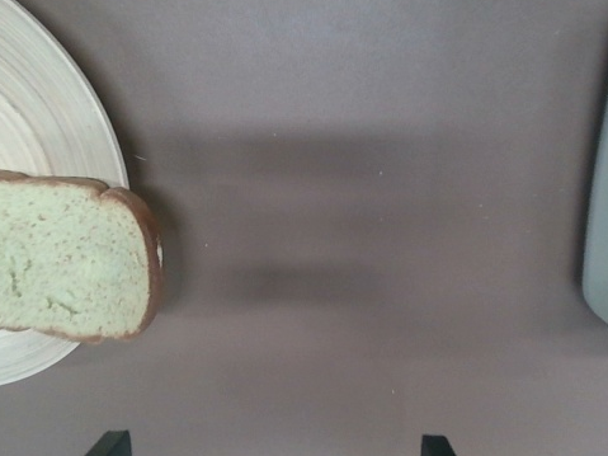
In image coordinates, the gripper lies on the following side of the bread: right.
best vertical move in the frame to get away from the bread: down
